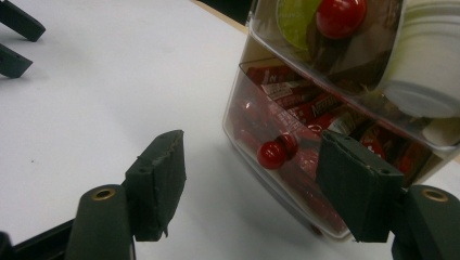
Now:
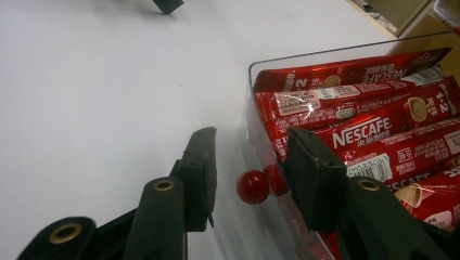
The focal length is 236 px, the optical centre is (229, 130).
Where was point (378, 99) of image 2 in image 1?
moved
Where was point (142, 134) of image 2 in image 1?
out of view
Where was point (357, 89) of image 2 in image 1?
moved
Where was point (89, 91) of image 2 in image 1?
out of view
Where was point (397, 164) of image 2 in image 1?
moved
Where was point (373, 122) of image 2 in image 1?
moved
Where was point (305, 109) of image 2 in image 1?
moved
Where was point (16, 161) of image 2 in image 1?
out of view
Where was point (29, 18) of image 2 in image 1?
out of view
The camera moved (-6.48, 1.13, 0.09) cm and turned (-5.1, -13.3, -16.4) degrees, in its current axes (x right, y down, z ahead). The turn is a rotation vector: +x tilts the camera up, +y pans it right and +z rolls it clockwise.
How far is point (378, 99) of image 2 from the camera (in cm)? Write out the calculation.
Match in image 1: it moved, so can't triangulate
Depth ≈ 13.0 cm
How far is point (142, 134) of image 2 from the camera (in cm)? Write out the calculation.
Match in image 1: out of view, so can't triangulate
Depth ≈ 14.9 cm
